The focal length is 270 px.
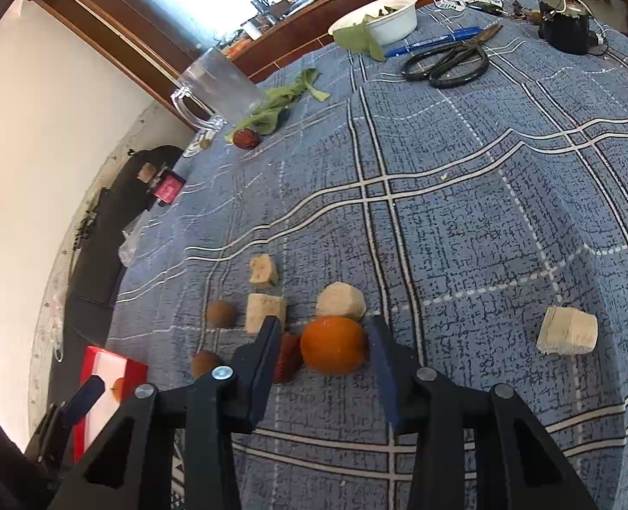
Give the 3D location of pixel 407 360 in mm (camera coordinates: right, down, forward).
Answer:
(32, 36, 83)

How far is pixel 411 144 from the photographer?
6.77 inches

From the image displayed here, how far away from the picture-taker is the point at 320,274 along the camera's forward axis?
166 millimetres

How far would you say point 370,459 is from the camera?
0.097 meters

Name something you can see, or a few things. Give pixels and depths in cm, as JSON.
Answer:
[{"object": "dark red fruit", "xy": [288, 357], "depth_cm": 13.9}, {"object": "orange", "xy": [333, 344], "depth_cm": 11.1}]

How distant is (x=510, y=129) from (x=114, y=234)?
136.1 cm

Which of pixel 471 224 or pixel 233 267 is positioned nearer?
pixel 471 224

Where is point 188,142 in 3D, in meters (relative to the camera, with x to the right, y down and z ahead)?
(-0.816, -0.728, 1.482)

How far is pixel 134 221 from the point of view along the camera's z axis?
884 millimetres

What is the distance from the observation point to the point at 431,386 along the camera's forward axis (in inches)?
2.68

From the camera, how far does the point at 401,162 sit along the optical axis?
0.549 feet

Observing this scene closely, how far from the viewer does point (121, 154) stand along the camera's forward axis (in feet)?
3.811

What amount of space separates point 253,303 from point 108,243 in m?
1.217

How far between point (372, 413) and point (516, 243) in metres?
0.108

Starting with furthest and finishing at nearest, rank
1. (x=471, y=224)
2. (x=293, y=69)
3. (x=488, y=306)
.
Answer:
(x=293, y=69) → (x=471, y=224) → (x=488, y=306)

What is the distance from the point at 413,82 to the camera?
0.683ft

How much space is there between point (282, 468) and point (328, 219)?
0.159m

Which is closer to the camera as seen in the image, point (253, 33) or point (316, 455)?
point (316, 455)
